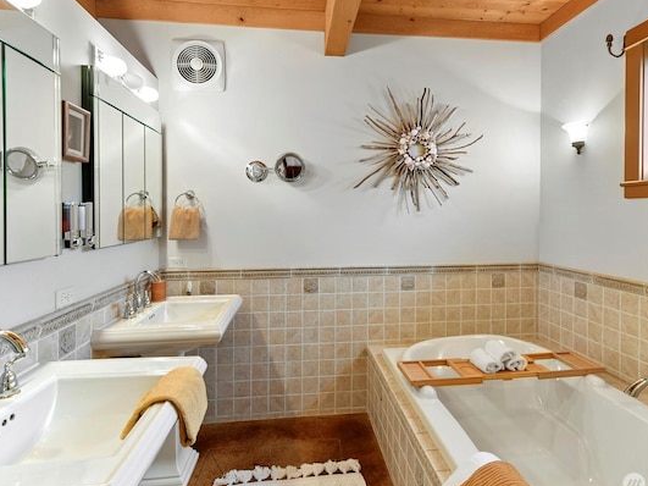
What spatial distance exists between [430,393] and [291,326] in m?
1.08

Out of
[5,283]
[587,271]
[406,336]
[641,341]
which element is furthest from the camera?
[406,336]

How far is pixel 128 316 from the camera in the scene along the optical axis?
80.9 inches

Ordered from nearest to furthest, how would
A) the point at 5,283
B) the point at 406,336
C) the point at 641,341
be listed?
the point at 5,283 < the point at 641,341 < the point at 406,336

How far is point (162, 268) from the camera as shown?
2.51 metres

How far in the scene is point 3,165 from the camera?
126cm

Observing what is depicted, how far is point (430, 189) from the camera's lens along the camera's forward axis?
259 cm

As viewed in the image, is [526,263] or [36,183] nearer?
[36,183]

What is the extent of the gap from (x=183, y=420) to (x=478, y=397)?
63.6 inches

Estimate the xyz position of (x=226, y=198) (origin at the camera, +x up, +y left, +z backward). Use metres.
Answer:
(0.29, 0.63, -2.51)

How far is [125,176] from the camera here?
2.04 meters

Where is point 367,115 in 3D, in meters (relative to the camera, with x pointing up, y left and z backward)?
(0.86, -0.30, -2.55)

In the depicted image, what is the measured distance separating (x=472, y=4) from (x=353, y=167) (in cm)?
128

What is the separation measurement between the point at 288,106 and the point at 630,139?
1.95 metres

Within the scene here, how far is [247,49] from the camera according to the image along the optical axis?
248 cm

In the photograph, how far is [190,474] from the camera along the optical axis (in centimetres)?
209

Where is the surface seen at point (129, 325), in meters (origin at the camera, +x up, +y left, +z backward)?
(-0.40, 0.94, -1.92)

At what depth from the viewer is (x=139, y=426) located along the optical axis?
101cm

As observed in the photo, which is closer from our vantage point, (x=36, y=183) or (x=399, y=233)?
(x=36, y=183)

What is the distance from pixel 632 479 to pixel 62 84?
2.84 metres

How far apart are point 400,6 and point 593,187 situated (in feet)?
5.37

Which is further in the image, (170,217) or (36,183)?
(170,217)

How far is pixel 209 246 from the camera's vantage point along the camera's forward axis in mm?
2511
